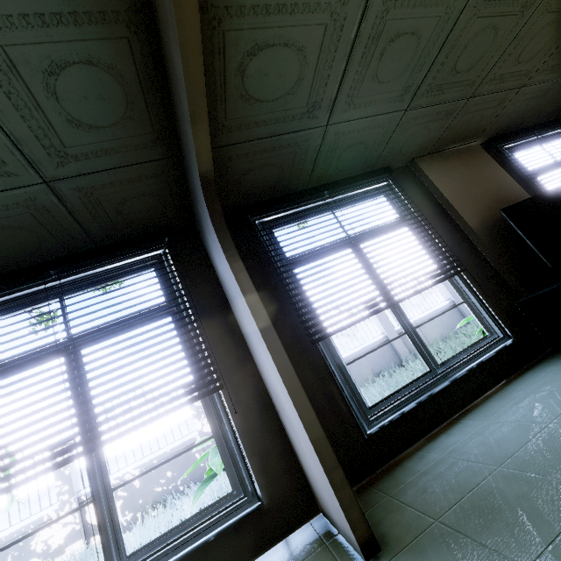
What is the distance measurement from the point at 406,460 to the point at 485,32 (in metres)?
3.78

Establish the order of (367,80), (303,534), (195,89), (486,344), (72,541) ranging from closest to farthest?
(195,89) < (303,534) < (367,80) < (486,344) < (72,541)

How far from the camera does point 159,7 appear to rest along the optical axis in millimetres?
1283

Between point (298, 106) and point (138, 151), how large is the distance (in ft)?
4.28

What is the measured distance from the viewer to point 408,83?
2.65 m

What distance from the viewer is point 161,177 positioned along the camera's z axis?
2309 millimetres

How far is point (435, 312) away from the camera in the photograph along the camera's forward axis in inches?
408

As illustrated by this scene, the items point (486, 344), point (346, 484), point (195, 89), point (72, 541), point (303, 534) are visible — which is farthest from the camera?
point (72, 541)

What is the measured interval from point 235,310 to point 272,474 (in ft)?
4.33

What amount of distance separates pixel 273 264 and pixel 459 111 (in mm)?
2995

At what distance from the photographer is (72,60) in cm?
144

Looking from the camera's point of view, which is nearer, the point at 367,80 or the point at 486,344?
the point at 367,80

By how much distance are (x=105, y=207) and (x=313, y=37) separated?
2004mm

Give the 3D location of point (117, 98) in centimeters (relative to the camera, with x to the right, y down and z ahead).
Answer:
(-98, -109, 168)

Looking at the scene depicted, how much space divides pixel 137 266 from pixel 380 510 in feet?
9.06

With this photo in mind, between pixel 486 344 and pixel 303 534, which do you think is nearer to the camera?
pixel 303 534

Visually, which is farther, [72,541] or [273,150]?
[72,541]

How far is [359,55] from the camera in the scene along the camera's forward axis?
216 cm

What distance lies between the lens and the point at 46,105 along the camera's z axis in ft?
5.11

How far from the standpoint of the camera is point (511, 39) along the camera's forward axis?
9.04 ft

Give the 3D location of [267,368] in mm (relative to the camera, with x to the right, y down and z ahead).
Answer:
(-92, 635, 2023)

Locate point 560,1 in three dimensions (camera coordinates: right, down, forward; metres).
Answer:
(2.61, -2.60, 2.62)

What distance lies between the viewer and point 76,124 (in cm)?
170
